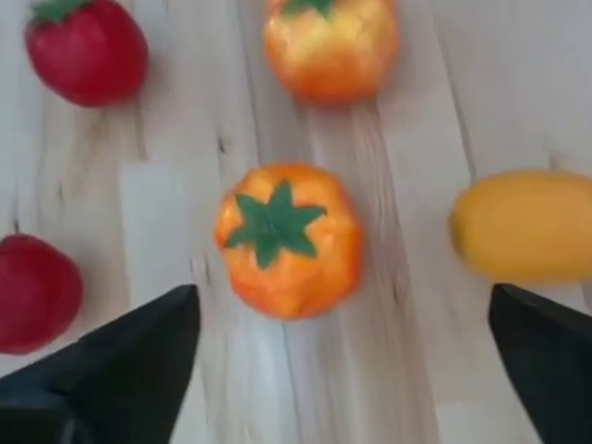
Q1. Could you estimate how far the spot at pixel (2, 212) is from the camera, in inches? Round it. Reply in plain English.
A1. The depth is 13 inches.

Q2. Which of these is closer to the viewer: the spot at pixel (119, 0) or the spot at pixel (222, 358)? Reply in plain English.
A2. The spot at pixel (222, 358) is nearer the lens.

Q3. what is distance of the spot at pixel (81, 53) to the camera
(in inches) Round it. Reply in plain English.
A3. It's 10 inches away.

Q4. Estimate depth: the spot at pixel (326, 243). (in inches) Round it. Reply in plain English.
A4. I'd estimate 8 inches.

